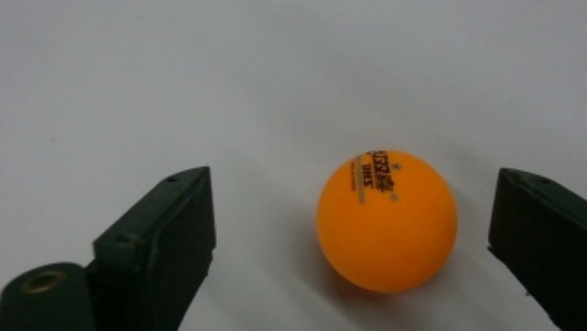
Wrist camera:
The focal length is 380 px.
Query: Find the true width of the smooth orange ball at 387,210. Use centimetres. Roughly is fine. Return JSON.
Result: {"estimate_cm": 4}
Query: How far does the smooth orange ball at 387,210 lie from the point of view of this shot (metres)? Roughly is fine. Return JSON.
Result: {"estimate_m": 0.09}
